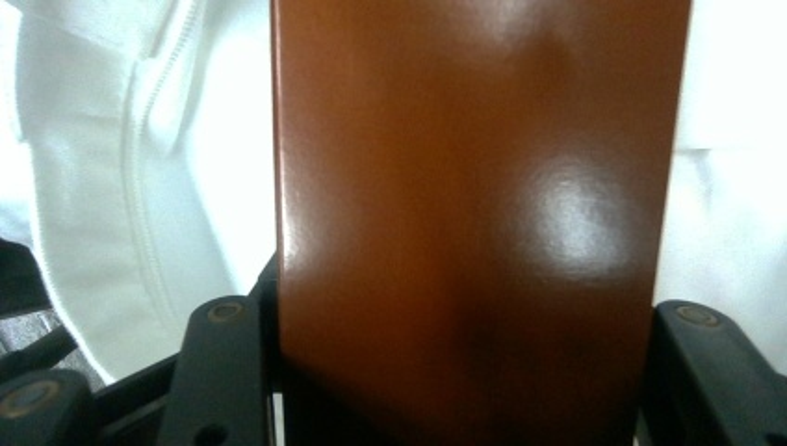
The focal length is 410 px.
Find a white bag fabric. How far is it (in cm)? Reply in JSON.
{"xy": [140, 168], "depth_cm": 13.5}
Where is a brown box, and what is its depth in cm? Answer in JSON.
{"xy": [477, 214], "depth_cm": 6.7}
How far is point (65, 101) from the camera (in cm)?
10.7
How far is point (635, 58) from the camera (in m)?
0.062
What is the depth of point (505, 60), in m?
0.063
